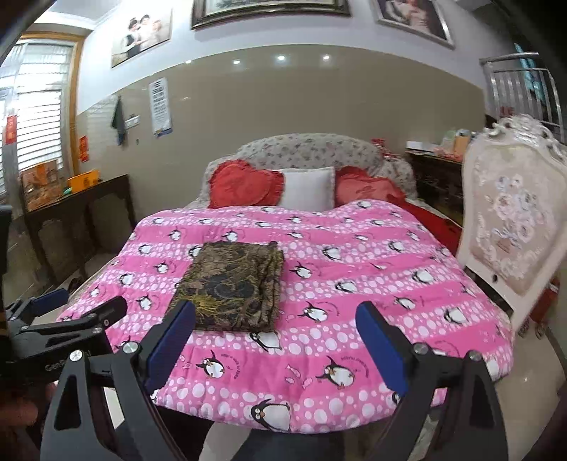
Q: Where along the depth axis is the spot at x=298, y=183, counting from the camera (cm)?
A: 109.2 centimetres
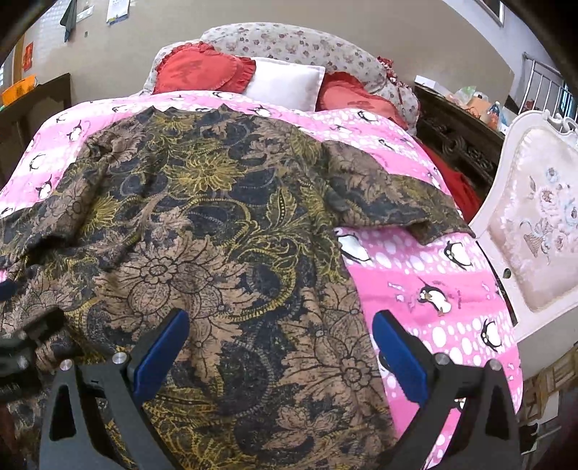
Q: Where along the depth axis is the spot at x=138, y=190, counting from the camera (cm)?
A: 21.7 centimetres
